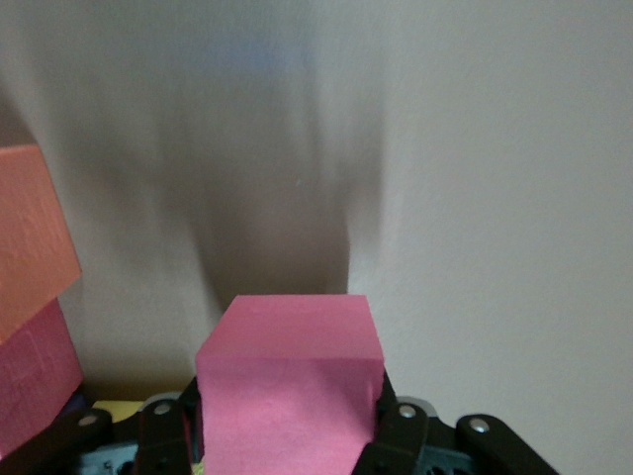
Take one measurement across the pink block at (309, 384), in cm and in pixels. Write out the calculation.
Actual size ≈ 5.6 cm
Opposite edges: (199, 384), (381, 384)
Size in the image = 381 − 199 = 182 px
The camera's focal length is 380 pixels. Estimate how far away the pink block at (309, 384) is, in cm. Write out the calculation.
Distance = focal length × actual size / size in the image = 380 × 5.6 / 182 = 11.7 cm
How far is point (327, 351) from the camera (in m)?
0.118
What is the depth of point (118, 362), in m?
0.202
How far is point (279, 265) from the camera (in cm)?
19.1
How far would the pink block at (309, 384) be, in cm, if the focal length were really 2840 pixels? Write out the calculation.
Distance = focal length × actual size / size in the image = 2840 × 5.6 / 182 = 87.4 cm
